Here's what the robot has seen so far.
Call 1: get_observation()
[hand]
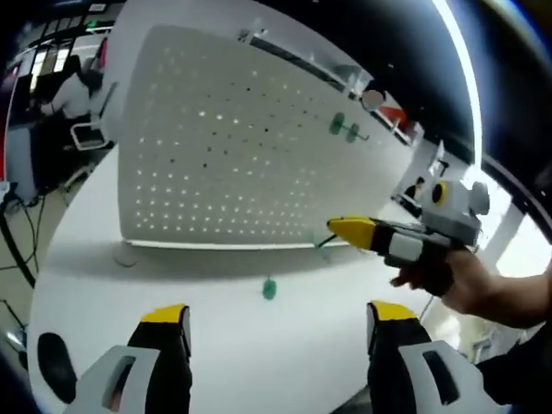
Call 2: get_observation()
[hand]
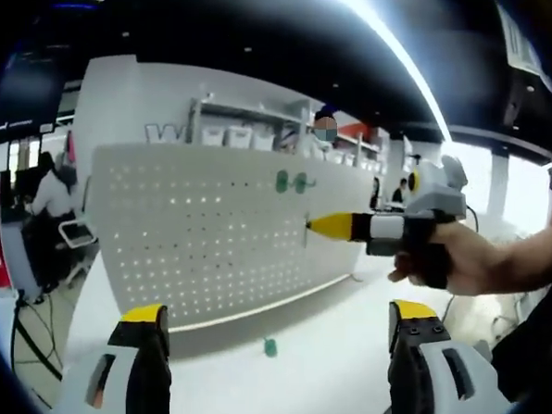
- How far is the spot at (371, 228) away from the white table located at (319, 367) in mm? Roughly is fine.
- ~306 millimetres
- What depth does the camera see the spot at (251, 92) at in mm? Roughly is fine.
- ~2712 millimetres
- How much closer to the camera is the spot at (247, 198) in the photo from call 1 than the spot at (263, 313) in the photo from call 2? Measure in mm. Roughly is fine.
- 77 millimetres
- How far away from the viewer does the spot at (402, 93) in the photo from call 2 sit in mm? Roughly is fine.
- ~2567 millimetres
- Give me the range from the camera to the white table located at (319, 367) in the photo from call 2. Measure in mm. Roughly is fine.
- ~277 millimetres
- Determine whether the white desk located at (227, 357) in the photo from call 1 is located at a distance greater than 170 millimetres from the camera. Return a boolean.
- true
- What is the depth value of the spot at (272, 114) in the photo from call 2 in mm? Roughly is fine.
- ~2449 millimetres
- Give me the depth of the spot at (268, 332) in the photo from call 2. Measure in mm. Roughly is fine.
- ~370 millimetres
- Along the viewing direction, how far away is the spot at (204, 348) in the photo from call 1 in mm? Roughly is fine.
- ~211 millimetres
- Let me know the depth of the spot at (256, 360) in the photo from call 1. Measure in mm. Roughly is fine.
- ~224 millimetres
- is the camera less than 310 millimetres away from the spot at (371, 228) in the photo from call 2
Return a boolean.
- true
